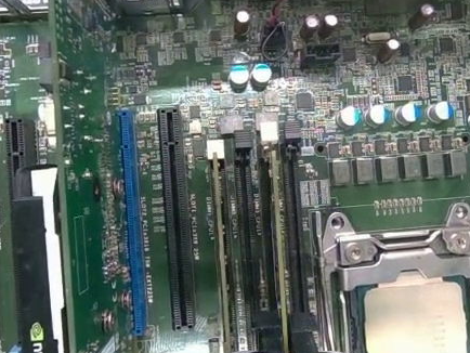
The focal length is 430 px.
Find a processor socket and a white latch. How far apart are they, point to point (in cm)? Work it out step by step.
Processor socket: at (416, 313), depth: about 17.9 cm
White latch: at (269, 130), depth: about 16.6 cm
Gap in the image plane: about 9.8 cm
Depth gap = 17.9 - 16.6 = 1.3 cm
Straight-line distance = sqrt(gap in the image plane^2 + depth gap^2) = sqrt(9.8^2 + 1.3^2) = 9.9 cm
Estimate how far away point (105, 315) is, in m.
0.131
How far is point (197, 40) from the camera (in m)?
0.185
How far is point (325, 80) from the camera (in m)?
0.188
